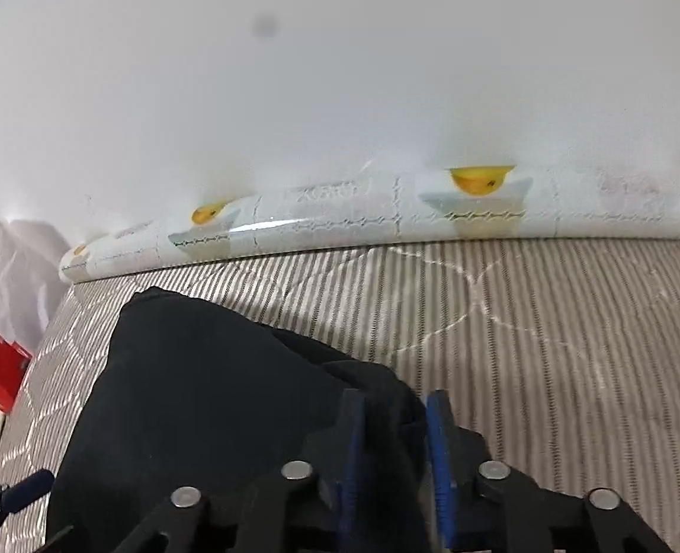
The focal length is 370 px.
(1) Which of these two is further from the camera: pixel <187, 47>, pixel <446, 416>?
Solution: Pixel <187, 47> is further away.
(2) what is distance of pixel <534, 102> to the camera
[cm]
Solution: Looks like 25.2 cm.
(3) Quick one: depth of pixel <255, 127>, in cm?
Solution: It's roughly 30.5 cm from the lens.
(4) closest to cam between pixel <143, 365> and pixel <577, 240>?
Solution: Pixel <143, 365> is closer.
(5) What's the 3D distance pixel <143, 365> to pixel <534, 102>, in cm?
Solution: My estimate is 35.7 cm.
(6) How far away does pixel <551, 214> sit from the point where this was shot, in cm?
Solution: Depth: 24.9 cm.
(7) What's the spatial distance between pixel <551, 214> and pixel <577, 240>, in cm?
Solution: approx 3.7 cm
